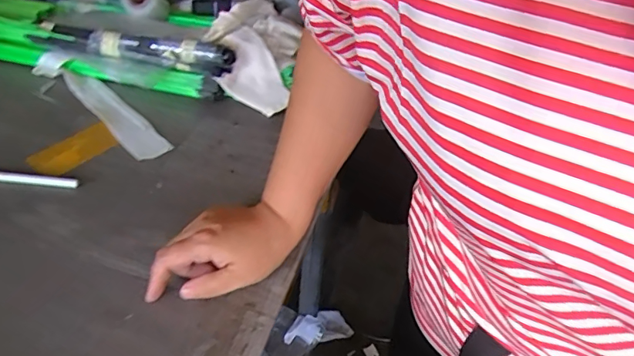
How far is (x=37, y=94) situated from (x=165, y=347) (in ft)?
1.38

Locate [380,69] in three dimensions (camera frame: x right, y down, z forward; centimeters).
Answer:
(3.5, -6.0, 26.1)

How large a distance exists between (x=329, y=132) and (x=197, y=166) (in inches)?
7.37

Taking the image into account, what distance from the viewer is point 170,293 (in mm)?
410

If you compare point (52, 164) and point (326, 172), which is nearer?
point (326, 172)

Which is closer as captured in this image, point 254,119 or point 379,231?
point 254,119

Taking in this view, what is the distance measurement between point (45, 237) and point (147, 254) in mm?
100

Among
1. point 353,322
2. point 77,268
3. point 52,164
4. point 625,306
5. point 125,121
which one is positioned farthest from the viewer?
point 353,322

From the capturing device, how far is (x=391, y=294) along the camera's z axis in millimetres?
1356

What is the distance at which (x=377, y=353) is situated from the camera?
1222mm

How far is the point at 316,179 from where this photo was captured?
431mm

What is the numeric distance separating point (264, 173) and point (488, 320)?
0.930ft

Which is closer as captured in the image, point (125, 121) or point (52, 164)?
point (52, 164)

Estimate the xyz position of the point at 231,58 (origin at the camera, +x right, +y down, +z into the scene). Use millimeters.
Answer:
(-109, -153, 605)

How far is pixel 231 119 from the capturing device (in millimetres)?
600

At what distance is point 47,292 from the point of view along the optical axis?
0.40m

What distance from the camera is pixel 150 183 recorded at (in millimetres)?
514

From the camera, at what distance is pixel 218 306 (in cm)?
40.6

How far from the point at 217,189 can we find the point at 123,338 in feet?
0.59

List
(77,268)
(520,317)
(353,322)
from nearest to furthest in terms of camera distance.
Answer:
(520,317), (77,268), (353,322)

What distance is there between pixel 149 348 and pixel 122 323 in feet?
0.11

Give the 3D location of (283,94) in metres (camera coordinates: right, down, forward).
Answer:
(-0.043, -0.109, 0.618)

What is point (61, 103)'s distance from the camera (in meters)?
0.62
